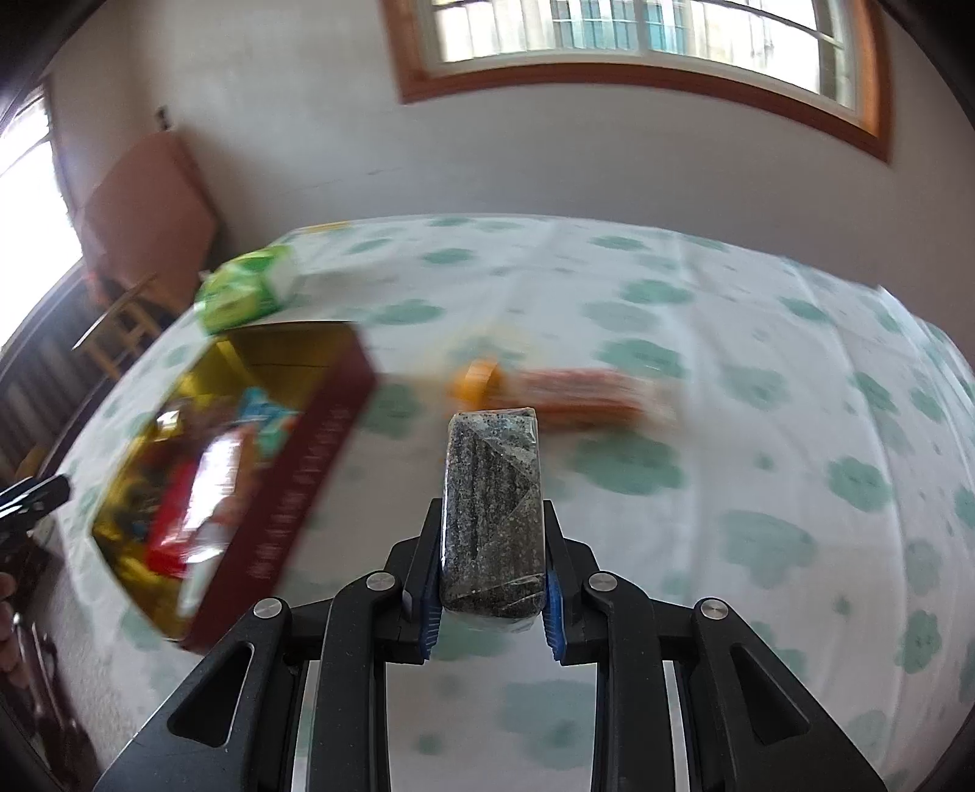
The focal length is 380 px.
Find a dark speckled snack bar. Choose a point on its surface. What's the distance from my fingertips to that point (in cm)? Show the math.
Where the fingertips would meet: at (492, 516), depth ~ 12.9 cm
Dark speckled snack bar: at (492, 512), depth ~ 9.3 cm
Ahead = object depth - fingertip depth = 9.3 - 12.9 = -3.6 cm
Right of the fingertips ~ 0.0 cm
Down from the fingertips ~ -1.1 cm
Total distance = sqrt(ahead**2 + right**2 + down**2) = sqrt((-3.6)**2 + 0.0**2 + (-1.1)**2) = 3.8 cm
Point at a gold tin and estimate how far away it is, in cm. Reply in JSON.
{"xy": [292, 476], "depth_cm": 18.8}
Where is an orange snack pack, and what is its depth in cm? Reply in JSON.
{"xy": [566, 393], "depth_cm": 21.8}
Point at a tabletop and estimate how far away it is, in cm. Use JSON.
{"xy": [761, 426], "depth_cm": 20.3}
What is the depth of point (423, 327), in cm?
31.7
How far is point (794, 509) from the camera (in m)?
0.162
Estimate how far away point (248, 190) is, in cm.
138.7
